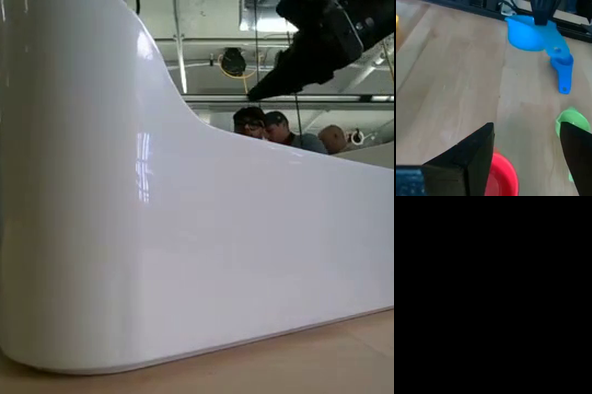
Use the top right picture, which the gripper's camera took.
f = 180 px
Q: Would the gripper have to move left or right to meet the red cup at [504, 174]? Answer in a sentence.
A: To line up with the red cup at [504, 174], the gripper must shift left.
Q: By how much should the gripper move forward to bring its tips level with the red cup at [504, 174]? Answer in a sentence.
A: Ignoring sideways offset, the red cup at [504, 174] is ahead of the fingertips along the gripper's pointing direction by 8.9 centimeters.
